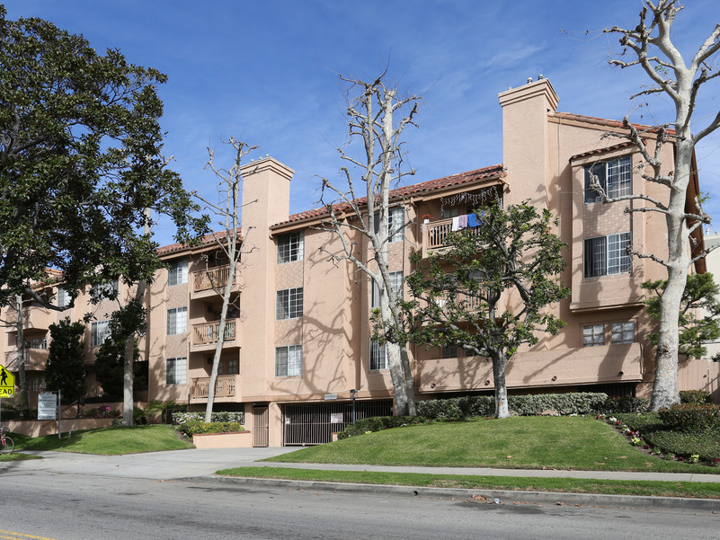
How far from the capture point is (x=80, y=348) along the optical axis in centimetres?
3811

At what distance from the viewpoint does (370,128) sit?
90.9ft

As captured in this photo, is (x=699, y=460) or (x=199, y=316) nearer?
(x=699, y=460)

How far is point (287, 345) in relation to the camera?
104ft

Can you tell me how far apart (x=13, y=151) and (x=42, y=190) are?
2.23 meters

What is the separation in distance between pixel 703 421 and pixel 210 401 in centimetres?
2104

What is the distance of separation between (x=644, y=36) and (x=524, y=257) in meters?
8.04

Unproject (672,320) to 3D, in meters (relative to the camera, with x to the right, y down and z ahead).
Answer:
(9.11, 1.48, 20.44)

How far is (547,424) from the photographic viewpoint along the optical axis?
19.2 m

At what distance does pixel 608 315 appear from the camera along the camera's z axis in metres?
24.5

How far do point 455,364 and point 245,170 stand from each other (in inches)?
580

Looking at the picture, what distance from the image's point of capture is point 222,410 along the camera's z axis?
3328 cm

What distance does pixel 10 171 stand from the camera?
20243 mm

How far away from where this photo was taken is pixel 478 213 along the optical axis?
73.6 ft

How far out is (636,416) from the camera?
18.7 metres

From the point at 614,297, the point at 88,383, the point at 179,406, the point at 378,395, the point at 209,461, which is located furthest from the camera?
the point at 88,383

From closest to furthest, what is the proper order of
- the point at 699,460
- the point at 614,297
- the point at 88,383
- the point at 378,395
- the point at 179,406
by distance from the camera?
the point at 699,460
the point at 614,297
the point at 378,395
the point at 179,406
the point at 88,383

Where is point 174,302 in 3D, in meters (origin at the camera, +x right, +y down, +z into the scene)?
(-9.97, 1.74, 36.61)

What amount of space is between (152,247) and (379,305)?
9526 mm

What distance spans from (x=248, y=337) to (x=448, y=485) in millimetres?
20936

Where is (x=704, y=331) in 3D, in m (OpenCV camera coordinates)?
(11.35, 2.06, 23.16)

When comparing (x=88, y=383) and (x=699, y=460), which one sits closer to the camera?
(x=699, y=460)

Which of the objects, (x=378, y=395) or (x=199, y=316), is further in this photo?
(x=199, y=316)
